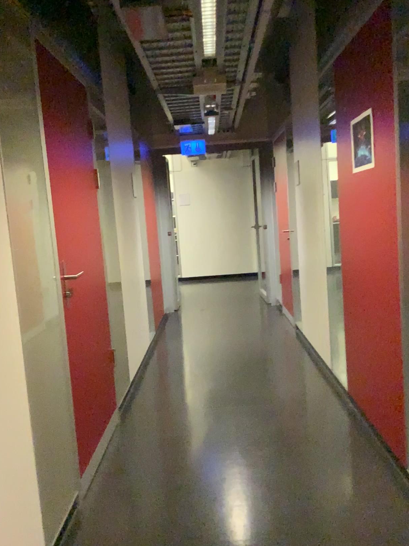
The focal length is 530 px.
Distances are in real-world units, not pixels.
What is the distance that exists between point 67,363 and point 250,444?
3.86 feet

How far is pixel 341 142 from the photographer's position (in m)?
3.12

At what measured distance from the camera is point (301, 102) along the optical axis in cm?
430

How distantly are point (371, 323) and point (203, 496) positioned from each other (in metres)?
1.22

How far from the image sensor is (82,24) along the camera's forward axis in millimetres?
3690

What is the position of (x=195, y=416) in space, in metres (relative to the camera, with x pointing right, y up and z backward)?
(-0.06, -0.92, -3.42)

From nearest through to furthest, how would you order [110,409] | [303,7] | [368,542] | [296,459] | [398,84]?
1. [368,542]
2. [398,84]
3. [296,459]
4. [110,409]
5. [303,7]

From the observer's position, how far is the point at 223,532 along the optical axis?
2.16 meters

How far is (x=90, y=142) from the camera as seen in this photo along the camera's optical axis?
319 cm

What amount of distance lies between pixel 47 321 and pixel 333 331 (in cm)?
237

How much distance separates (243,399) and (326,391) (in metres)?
0.58

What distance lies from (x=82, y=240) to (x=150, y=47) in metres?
1.33

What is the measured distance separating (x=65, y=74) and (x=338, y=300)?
228 centimetres

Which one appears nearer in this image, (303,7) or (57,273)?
(57,273)

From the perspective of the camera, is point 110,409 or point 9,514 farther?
point 110,409

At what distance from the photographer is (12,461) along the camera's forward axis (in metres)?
1.70

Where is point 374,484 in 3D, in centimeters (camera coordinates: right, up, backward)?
(78, -97, -244)

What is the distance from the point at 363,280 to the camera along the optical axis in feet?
9.43

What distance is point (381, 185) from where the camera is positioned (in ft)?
8.10

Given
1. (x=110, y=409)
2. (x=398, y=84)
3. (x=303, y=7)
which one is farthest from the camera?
(x=303, y=7)

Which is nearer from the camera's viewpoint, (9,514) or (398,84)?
(9,514)

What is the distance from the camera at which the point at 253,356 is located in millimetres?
4725

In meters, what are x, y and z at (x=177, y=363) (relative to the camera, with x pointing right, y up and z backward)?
(-0.23, -0.79, -4.61)
